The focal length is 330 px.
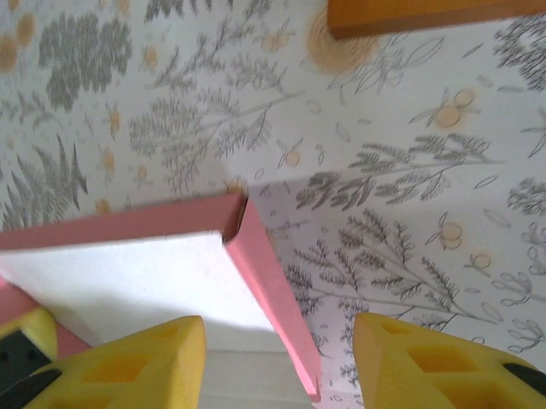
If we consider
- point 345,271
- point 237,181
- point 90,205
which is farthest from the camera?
point 90,205

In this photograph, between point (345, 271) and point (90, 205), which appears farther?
point (90, 205)

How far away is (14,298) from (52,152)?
15.7cm

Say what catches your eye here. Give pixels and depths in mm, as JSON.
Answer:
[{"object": "orange-brown booklet", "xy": [426, 13], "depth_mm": 160}]

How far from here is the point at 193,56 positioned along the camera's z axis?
24.3 cm

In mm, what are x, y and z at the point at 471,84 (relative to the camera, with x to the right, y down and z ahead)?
(99, -61, 167)

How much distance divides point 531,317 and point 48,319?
29.6 cm

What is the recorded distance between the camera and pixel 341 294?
0.201 metres

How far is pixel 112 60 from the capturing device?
28.1 centimetres

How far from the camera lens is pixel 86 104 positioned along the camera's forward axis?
0.298 metres

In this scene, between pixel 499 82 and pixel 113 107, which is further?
pixel 113 107

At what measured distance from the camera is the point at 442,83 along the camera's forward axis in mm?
173

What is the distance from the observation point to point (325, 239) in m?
0.204

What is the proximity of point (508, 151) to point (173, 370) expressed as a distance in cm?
17.5

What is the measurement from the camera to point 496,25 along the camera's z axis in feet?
0.530

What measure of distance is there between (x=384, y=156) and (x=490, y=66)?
0.066 meters

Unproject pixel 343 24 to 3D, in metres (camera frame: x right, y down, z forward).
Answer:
(0.036, -0.096, 0.177)

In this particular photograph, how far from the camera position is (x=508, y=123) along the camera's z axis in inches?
6.32
